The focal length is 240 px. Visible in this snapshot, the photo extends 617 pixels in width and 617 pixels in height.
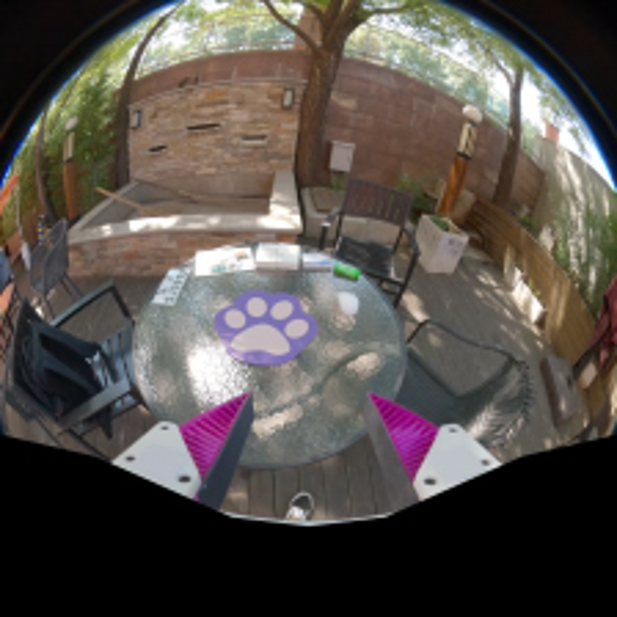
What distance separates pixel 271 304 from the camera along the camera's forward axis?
0.69 m

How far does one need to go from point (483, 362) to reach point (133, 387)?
218.5 centimetres

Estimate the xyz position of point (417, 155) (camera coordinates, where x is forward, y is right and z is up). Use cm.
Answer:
(298.9, 173.4, 243.3)

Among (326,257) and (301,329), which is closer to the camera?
(301,329)

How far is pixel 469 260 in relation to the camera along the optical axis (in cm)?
282.7

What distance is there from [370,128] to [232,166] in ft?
6.80

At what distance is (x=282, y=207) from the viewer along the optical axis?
6.161 feet

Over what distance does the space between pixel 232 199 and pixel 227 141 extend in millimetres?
867

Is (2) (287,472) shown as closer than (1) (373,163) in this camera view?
Yes

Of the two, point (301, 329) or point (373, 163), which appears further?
point (373, 163)

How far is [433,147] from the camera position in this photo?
2.85m

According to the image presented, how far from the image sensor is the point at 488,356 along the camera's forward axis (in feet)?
5.22

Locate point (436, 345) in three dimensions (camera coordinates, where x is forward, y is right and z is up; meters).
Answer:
(1.624, 0.962, -0.286)

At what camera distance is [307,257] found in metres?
0.86

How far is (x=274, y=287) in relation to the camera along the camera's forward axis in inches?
29.30

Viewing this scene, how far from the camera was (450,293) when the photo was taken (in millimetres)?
2137

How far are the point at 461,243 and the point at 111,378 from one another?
3024mm
